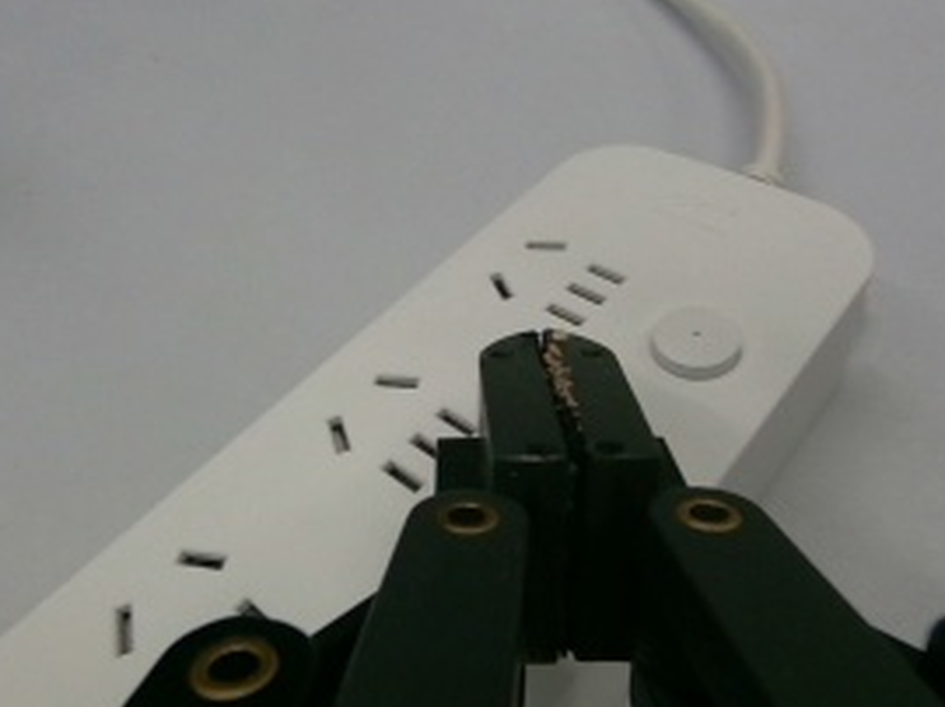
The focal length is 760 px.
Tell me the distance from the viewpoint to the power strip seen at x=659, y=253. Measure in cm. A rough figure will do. 15 cm.
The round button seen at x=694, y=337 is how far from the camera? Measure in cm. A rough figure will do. 13 cm.
